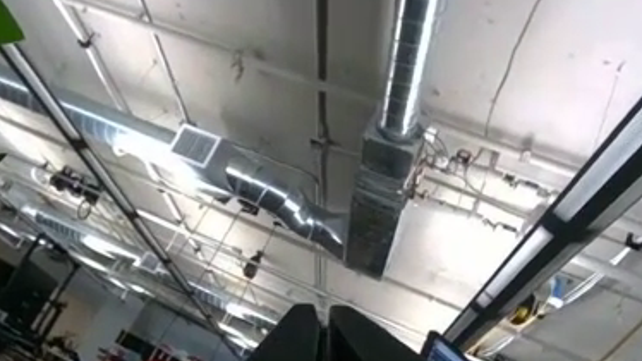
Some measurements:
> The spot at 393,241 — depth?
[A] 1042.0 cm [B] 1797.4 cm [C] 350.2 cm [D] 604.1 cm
C
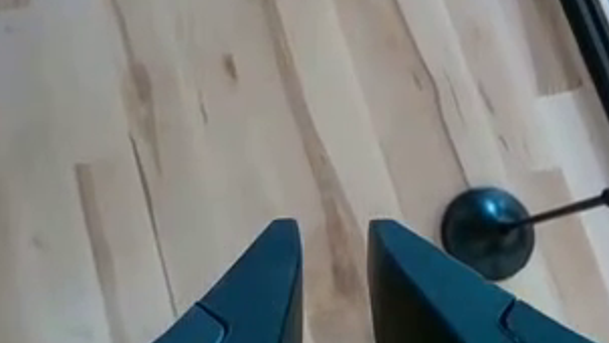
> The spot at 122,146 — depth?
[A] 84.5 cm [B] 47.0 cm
B
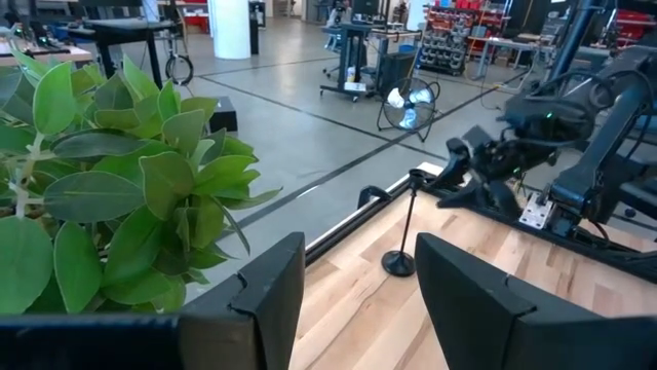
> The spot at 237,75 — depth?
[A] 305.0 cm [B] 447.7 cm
B
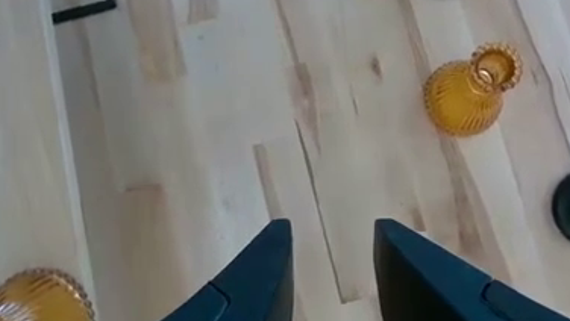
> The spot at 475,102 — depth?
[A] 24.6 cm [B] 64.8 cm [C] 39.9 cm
C
